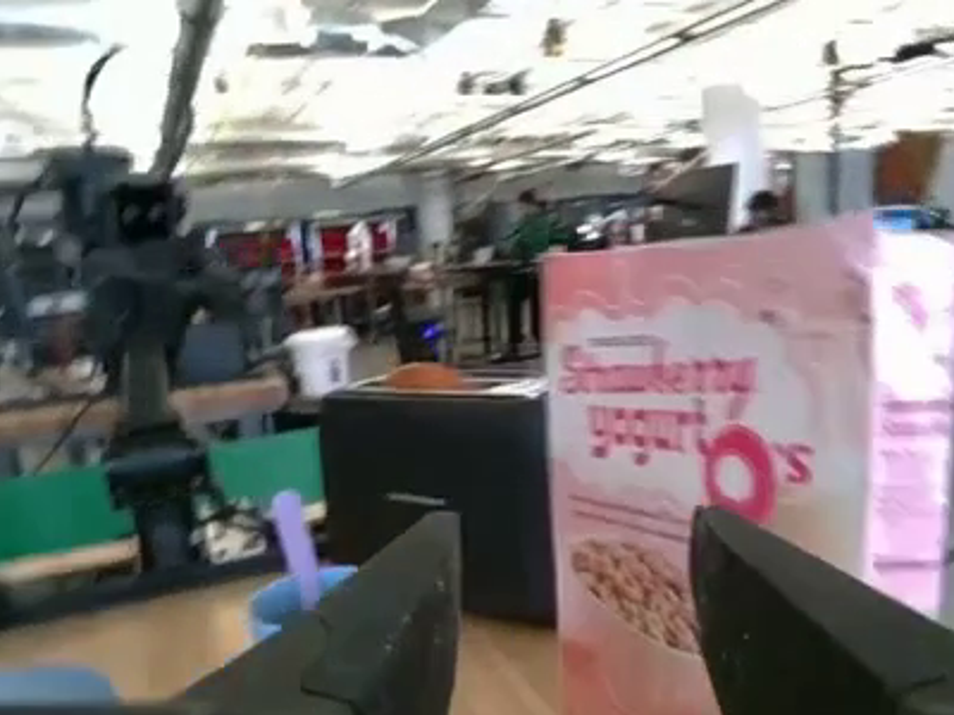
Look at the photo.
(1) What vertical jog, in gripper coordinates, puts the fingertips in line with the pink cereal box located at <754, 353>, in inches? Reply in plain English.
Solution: The TCP, moving up or down in the gripper frame to center on the pink cereal box located at <754, 353>, needs to go 0.9 inches down.
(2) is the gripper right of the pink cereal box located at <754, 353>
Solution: nope
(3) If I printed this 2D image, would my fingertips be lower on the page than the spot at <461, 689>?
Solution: Nope.
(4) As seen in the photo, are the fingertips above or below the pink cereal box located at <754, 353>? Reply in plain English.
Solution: The fingertips appear below the pink cereal box located at <754, 353> in the photo.
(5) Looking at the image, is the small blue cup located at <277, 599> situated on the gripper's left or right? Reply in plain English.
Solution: For alignment with the small blue cup located at <277, 599>, the direction of travel is left.
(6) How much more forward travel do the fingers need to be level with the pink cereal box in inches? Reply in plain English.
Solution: The remaining forward travel before the fingers are even with the pink cereal box is 7.5 inches.
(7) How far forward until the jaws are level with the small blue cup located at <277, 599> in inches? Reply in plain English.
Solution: Projected onto the approach axis, the distance from the fingertips to the small blue cup located at <277, 599> comes to 11.0 inches.
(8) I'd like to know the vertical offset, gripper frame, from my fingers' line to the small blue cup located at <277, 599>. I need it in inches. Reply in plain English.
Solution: In the eye-in-hand camera, the up/down gap between the gripper's aim and the small blue cup located at <277, 599> is 7.6 inches down.
